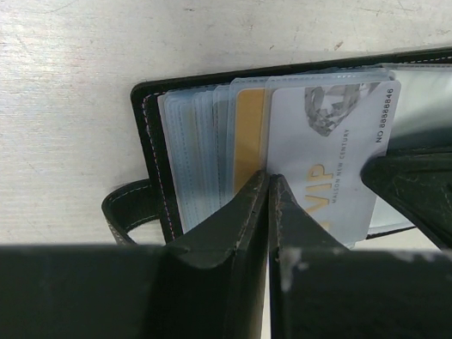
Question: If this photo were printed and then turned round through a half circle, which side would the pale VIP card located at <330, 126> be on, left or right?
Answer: Left

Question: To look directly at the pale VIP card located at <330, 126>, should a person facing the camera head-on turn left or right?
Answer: Left

